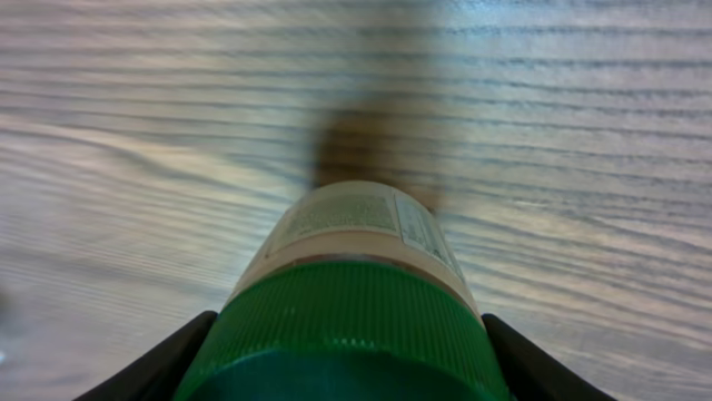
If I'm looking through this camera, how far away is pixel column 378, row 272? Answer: 7.3 centimetres.
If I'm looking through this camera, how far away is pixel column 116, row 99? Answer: 15.4 centimetres.
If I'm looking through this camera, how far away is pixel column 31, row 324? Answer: 21.7 centimetres.
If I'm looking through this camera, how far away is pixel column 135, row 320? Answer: 20.4 centimetres.
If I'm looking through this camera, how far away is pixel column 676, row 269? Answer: 15.1 centimetres.
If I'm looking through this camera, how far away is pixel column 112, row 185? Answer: 17.1 centimetres.
